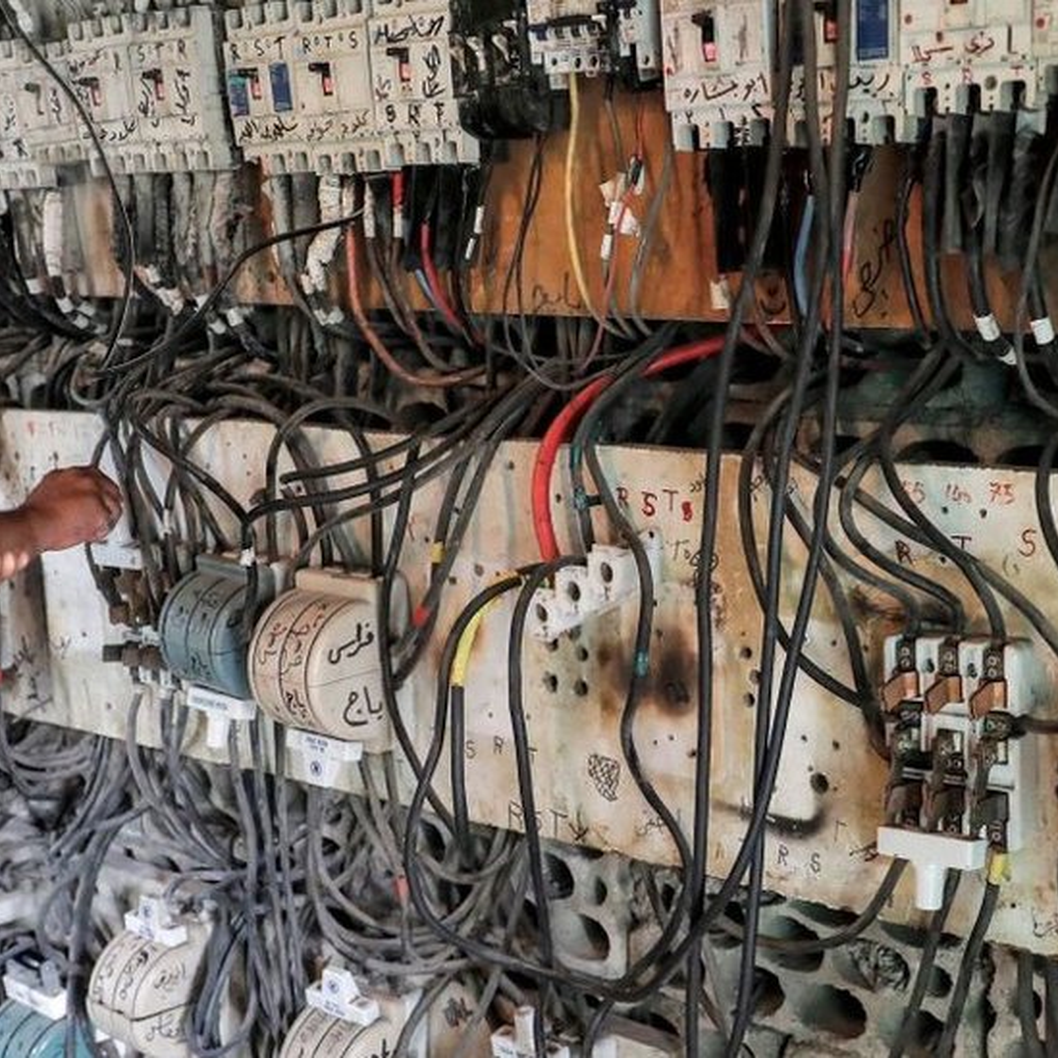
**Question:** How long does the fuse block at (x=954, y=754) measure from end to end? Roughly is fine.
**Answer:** 0.2 meters

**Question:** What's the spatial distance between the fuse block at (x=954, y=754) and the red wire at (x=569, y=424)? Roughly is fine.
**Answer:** 0.5 meters

